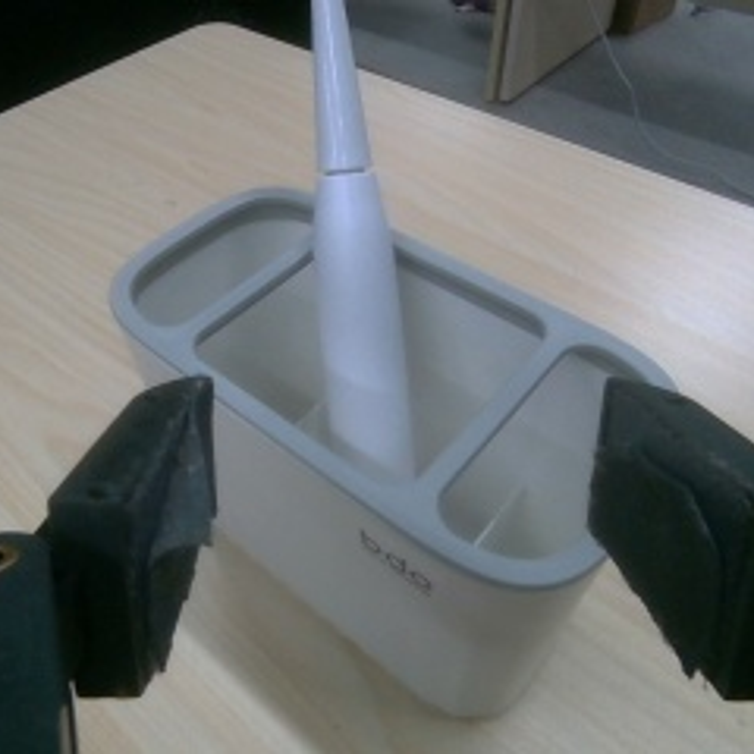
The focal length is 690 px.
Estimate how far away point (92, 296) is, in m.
0.355
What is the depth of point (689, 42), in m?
1.886
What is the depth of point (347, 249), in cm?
18.8
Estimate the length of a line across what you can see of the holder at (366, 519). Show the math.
Physical size ≈ 13.2 cm
Edge pixels: (114, 317), (603, 561)
Size in pixels = √((603 − 114)² + (561 − 317)²) = 546 px
